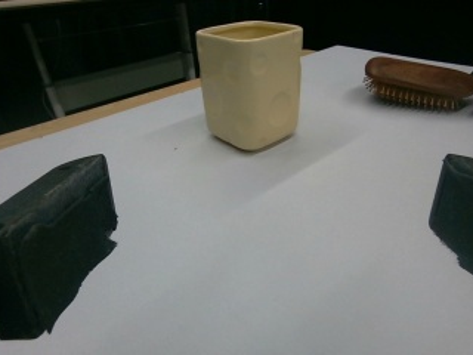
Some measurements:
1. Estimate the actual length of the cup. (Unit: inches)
5.5 inches
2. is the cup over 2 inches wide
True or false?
true
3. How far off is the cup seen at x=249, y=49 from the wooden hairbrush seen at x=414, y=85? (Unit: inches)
9.3 inches
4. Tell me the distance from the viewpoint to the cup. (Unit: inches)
10.5 inches
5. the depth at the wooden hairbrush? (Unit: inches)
15.3 inches
